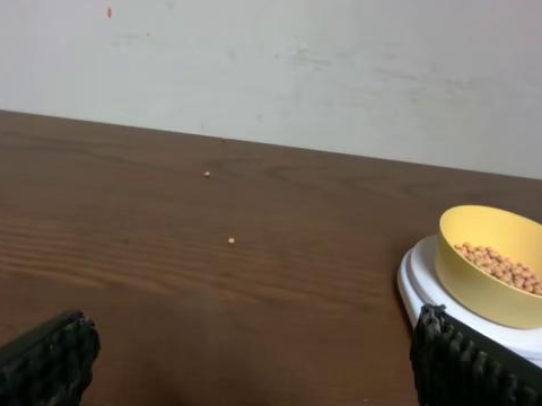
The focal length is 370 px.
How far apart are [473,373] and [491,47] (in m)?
0.619

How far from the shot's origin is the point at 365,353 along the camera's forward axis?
29.3 centimetres

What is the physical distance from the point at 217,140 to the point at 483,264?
1.365 feet

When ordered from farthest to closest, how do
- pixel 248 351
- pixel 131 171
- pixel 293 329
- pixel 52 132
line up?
pixel 52 132
pixel 131 171
pixel 293 329
pixel 248 351

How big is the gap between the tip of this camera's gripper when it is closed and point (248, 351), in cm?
19.9

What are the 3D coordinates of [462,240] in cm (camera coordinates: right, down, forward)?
(18.5, 3.7, 36.0)

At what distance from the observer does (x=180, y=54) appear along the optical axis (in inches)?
21.32

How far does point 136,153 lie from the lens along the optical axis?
518mm

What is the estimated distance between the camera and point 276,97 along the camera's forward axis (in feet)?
1.902

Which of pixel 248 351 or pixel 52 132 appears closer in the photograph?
pixel 248 351

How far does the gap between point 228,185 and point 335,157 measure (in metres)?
0.218

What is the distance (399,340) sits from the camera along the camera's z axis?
310 mm

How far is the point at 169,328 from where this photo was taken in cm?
28.2

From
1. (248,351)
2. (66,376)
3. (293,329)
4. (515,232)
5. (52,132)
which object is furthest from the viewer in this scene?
(52,132)

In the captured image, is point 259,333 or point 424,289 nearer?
point 259,333

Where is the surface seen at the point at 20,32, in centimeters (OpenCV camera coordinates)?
(-36.5, -25.0, 51.7)

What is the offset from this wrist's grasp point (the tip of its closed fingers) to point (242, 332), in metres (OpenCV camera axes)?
(-0.019, 0.069, 0.195)

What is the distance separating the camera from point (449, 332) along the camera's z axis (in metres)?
0.084

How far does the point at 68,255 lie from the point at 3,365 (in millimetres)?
301

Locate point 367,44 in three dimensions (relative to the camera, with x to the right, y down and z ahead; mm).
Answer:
(142, -234, 545)

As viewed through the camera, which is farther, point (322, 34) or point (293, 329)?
point (322, 34)

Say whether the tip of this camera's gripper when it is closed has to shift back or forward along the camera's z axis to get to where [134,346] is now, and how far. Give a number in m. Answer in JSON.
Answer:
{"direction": "forward", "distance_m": 0.169}

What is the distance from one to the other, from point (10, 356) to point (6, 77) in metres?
0.644

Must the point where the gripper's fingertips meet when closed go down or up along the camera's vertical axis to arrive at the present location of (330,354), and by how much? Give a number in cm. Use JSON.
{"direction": "down", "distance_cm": 8.5}

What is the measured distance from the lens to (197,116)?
23.29 inches

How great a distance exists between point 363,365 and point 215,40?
46.8cm

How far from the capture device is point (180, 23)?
520 millimetres
